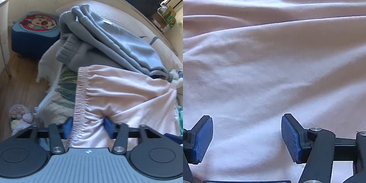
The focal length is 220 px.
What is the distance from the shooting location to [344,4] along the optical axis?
19.9 cm

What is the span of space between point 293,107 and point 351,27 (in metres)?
0.090

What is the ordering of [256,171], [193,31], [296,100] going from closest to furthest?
[256,171] < [296,100] < [193,31]

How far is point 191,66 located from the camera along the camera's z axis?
203 millimetres

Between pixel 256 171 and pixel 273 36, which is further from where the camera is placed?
pixel 273 36

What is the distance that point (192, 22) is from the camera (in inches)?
9.05

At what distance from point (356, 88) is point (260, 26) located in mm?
103

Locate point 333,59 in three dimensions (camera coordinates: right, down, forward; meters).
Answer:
(0.052, -0.028, 0.194)

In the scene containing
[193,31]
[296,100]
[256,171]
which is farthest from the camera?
[193,31]

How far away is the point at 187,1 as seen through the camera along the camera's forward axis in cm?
24.4

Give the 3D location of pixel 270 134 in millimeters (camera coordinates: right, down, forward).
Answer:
(-3, 35, 178)

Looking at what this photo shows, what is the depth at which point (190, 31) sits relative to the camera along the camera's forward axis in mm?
229

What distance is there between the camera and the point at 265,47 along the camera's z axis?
202 mm

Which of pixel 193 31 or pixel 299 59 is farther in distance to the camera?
pixel 193 31

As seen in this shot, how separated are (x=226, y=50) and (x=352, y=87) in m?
0.118

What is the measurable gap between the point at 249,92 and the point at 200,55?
0.060 metres

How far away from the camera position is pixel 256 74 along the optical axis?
7.88 inches

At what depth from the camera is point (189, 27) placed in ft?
0.758

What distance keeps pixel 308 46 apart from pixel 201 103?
109mm

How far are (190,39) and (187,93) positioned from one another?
0.060 meters

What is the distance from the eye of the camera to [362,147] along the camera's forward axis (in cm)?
8.2

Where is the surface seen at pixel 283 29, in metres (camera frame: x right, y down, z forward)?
(0.009, -0.056, 0.201)
